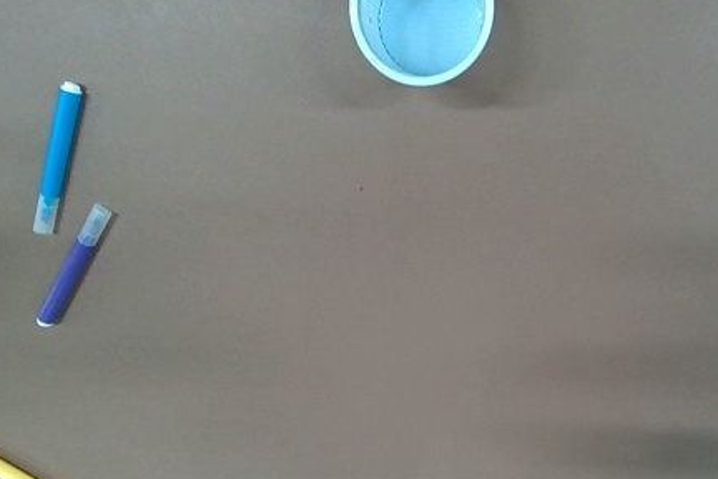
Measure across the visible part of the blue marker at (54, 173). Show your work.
Real span ≈ 13.5 cm
Endpoints: (42, 234), (73, 84)
Span in the image = √((73 − 42)² + (234 − 84)²) = 153 px
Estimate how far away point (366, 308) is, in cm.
57.5
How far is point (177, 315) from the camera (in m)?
0.59
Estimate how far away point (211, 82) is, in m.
0.51
